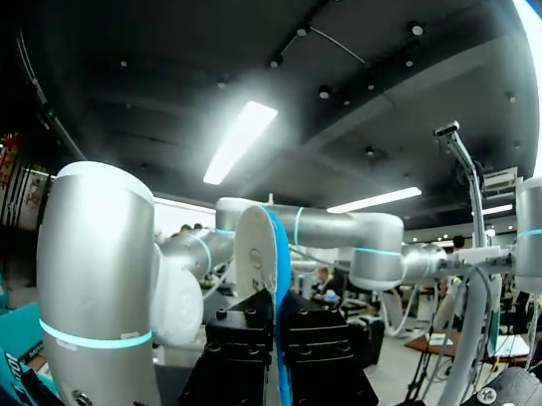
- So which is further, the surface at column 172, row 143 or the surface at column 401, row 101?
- the surface at column 172, row 143
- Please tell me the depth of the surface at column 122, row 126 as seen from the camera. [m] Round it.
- approximately 3.2 metres
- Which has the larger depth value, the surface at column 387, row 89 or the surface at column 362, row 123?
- the surface at column 362, row 123
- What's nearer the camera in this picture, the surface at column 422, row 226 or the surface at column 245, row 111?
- the surface at column 245, row 111
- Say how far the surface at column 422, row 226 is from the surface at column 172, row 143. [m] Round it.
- approximately 7.3 metres
